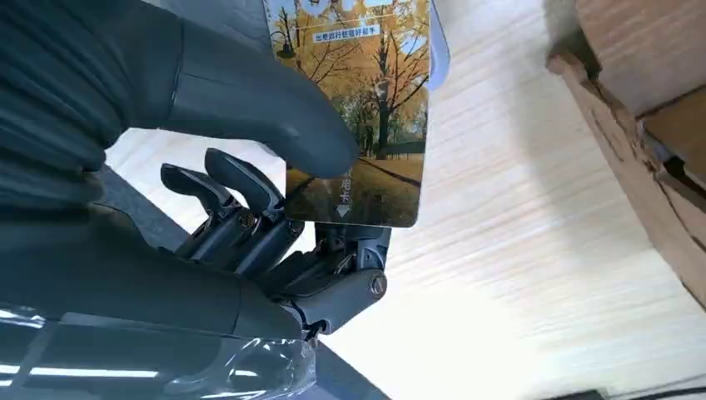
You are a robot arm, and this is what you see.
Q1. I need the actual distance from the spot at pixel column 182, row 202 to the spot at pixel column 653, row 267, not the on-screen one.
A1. about 30.7 centimetres

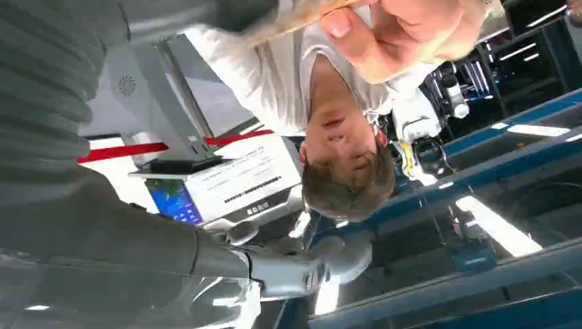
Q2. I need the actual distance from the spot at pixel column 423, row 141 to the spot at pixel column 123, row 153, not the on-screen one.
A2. about 182.7 centimetres

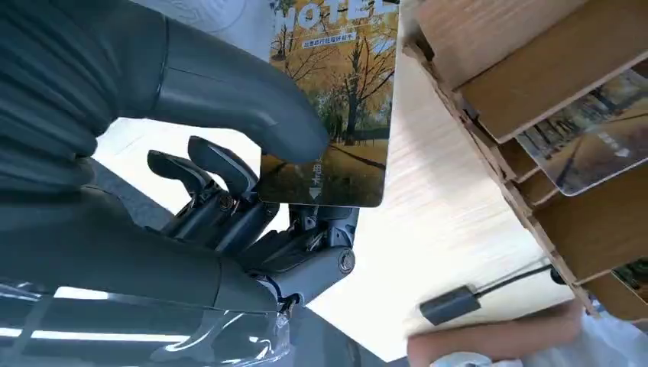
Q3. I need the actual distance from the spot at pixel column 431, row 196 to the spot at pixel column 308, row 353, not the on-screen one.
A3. about 129.1 centimetres

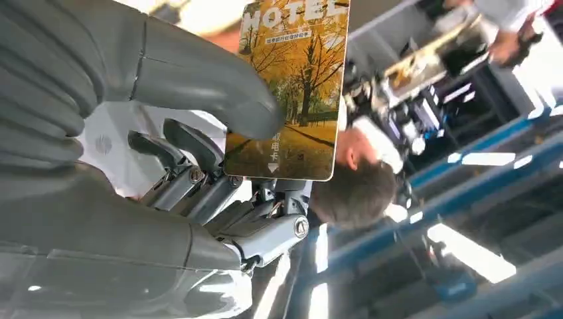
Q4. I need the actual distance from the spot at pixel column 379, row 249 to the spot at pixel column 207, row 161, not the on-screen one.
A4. about 367.1 centimetres

